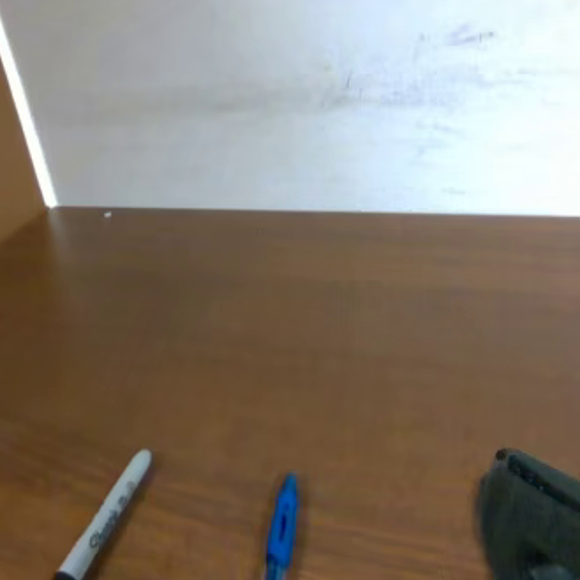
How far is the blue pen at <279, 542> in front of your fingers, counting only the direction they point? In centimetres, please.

12.2 centimetres

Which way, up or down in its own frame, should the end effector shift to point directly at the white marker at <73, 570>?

Down

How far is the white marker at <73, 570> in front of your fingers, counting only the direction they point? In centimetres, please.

11.4 centimetres

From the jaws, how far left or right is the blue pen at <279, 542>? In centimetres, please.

Right: 3.3 centimetres

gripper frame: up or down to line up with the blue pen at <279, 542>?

Down

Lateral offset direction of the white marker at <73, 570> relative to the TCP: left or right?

Left

